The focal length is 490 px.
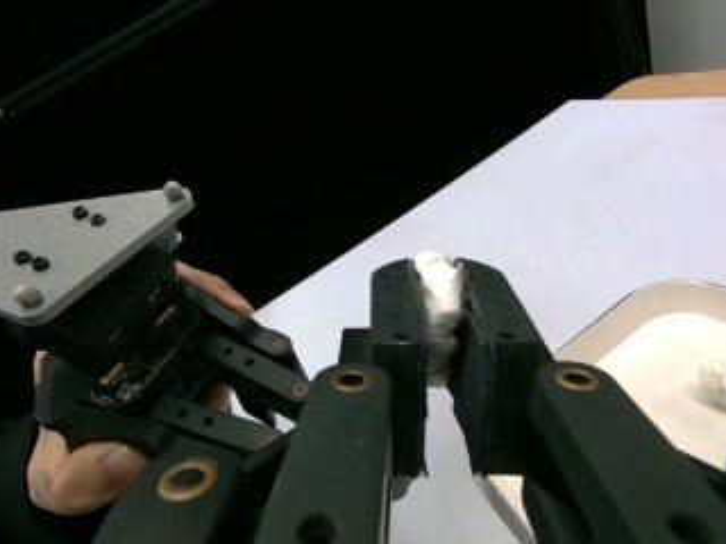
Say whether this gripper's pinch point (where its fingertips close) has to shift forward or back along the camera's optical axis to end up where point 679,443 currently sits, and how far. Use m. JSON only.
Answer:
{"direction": "forward", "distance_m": 0.087}

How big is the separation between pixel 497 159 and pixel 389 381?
531mm

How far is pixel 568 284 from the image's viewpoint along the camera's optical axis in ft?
1.051

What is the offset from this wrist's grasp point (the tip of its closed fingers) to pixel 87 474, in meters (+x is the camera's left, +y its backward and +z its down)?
(0.122, -0.084, 0.070)

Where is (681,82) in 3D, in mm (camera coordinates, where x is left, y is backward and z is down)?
(-340, -504, -202)

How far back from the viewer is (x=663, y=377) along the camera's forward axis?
22.7 centimetres

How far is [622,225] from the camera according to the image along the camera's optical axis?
0.341 metres

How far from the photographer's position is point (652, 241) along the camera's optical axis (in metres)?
0.311

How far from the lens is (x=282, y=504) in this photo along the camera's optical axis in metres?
0.051

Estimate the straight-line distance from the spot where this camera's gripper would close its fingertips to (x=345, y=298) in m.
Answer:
0.362

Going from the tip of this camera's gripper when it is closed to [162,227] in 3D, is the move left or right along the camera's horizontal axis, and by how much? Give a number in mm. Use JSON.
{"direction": "left", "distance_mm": 84}

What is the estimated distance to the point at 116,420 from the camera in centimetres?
19.6

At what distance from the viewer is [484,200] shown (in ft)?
1.602

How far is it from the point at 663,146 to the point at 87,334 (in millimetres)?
430

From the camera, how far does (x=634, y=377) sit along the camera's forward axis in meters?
0.236

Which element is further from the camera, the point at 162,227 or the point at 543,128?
the point at 543,128

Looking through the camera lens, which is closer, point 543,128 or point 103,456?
point 103,456

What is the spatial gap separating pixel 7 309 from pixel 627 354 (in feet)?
0.867

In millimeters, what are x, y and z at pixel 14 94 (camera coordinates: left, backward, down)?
(726, -1063, -373)

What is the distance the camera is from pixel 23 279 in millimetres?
158

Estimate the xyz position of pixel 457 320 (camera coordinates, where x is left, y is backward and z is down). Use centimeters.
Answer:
(-1.8, -9.4, 0.9)

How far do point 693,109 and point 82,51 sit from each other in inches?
44.38

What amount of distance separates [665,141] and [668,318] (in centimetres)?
22.2

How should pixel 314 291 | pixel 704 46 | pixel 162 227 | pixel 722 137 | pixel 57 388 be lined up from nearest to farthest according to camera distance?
pixel 162 227
pixel 57 388
pixel 722 137
pixel 314 291
pixel 704 46

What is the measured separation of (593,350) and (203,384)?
0.196m

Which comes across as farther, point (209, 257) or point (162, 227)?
point (209, 257)

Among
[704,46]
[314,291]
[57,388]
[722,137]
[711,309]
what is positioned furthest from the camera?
[704,46]
